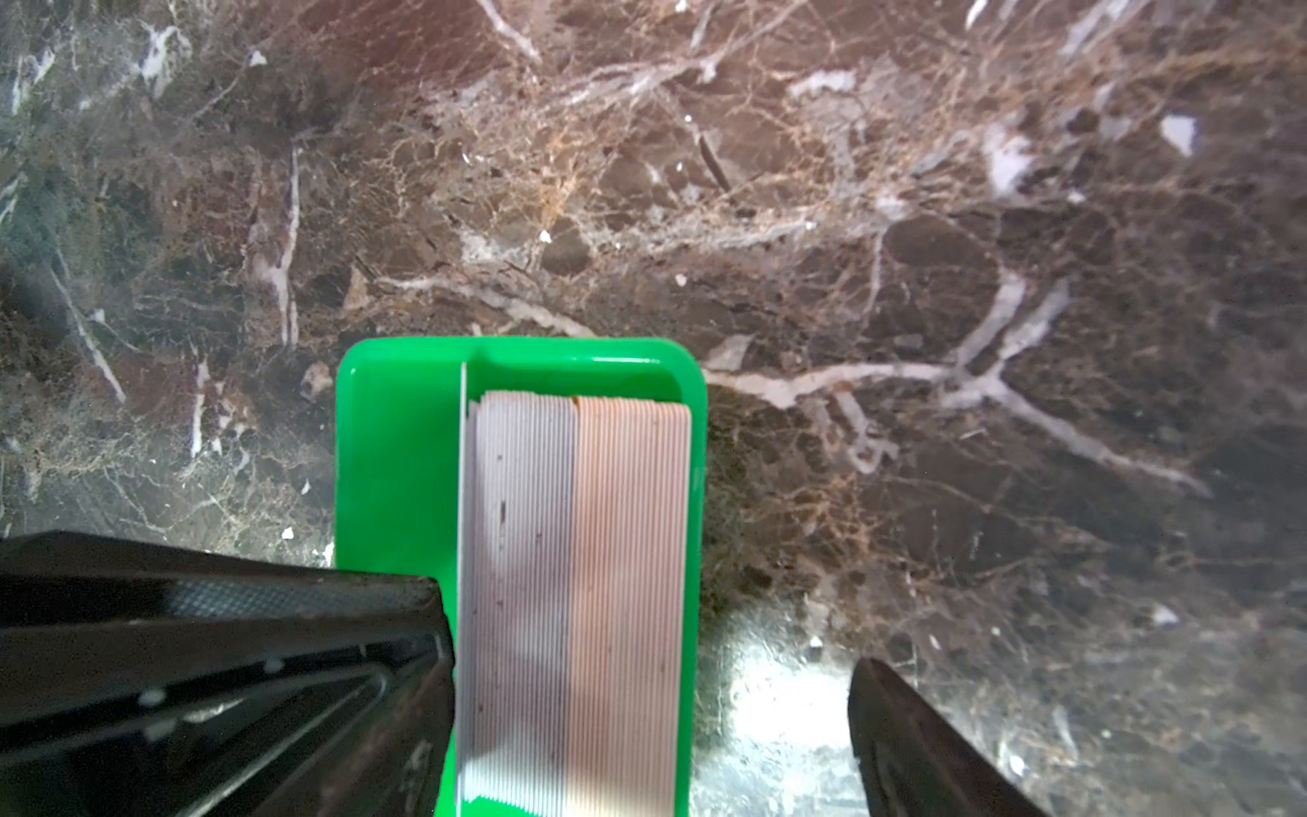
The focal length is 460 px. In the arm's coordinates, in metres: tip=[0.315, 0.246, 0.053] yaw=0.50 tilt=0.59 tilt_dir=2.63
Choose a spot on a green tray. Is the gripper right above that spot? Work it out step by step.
Green tray: at (401, 376)
Where the gripper would land: (643, 686)
Offset right in the image ≈ -0.063 m
Offset up in the image ≈ 0.063 m
Image right, in the arm's axes = (cos(yaw), sin(yaw)) = (cos(0.50), sin(0.50)) = (0.878, 0.479)
Image up, in the arm's axes = (-sin(yaw), cos(yaw)) = (-0.479, 0.878)
Move = offset right × image right + offset up × image up = -0.063 × (0.878, 0.479) + 0.063 × (-0.479, 0.878) = (-0.085, 0.025) m
Target = tip + move = (0.315, 0.246) + (-0.085, 0.025) = (0.230, 0.271) m
Distance to move = √((-0.085)² + 0.025²) = 0.089 m
Lined up (within 0.02 m)? 0.089 ≥ 0.02, so no
